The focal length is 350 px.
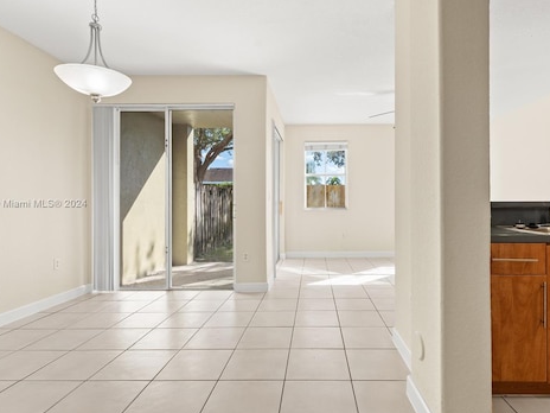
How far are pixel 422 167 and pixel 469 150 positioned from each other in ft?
0.91

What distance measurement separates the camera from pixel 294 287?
15.5ft

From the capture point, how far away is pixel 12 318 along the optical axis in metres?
3.70

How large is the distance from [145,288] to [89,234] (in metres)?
0.99

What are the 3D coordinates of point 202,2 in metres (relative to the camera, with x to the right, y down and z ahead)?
(-0.59, -1.69, 2.99)

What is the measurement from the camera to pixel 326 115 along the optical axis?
21.7ft

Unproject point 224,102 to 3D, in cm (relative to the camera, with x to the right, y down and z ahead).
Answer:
(-63, -135, 466)

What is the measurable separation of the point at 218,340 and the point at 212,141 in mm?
2784

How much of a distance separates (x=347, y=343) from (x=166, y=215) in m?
3.00

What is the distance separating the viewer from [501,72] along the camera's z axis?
4221mm

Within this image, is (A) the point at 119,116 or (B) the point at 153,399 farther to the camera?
(A) the point at 119,116

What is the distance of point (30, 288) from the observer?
3931 mm

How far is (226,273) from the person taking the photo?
5.18m

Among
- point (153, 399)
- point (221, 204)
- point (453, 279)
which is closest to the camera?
point (453, 279)

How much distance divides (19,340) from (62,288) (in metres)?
1.27

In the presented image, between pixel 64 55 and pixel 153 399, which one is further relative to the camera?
pixel 64 55

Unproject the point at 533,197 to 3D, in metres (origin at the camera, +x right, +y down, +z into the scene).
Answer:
(4.16, -0.14, 5.19)

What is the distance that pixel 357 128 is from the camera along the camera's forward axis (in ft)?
23.7

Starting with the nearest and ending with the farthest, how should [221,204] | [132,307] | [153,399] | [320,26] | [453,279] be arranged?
1. [453,279]
2. [153,399]
3. [320,26]
4. [132,307]
5. [221,204]

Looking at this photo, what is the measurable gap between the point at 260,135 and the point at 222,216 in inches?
47.3

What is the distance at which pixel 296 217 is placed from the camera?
24.3ft

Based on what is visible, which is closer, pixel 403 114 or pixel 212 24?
pixel 403 114

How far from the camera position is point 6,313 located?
143 inches
